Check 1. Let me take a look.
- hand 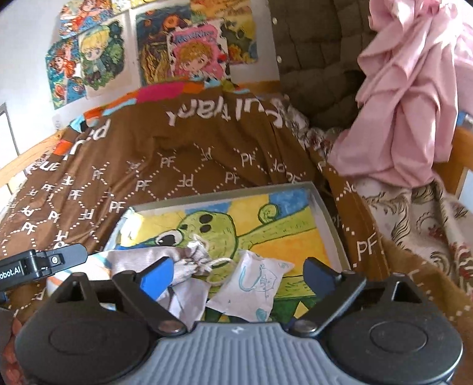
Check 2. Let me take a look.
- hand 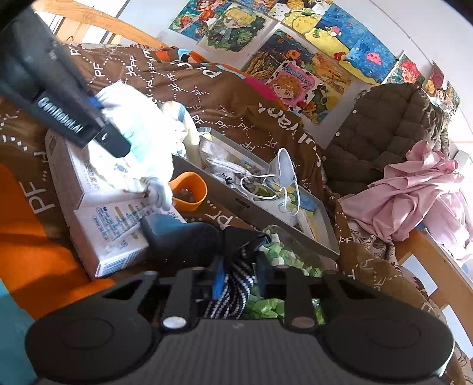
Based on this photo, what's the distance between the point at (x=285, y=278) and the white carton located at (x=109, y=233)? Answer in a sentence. The 3D distance between the point at (x=285, y=278) and the white carton located at (x=109, y=233) comes to 5.3 inches.
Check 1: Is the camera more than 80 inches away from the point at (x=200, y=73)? no
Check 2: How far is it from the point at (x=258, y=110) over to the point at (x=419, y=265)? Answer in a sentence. The vector from the point at (x=258, y=110) to the point at (x=419, y=265) has a length of 25.8 inches.
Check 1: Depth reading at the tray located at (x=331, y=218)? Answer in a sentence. The camera depth at the tray located at (x=331, y=218) is 12.5 inches.
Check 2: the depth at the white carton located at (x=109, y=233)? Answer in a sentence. Seen from the camera, the white carton located at (x=109, y=233) lies at a depth of 5.8 inches.
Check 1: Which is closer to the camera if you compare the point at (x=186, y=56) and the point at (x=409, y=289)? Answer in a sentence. Out of the point at (x=186, y=56) and the point at (x=409, y=289), closest to the camera is the point at (x=409, y=289).
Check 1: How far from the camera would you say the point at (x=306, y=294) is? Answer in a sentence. The distance between the lens and the point at (x=306, y=294) is 9.7 inches.
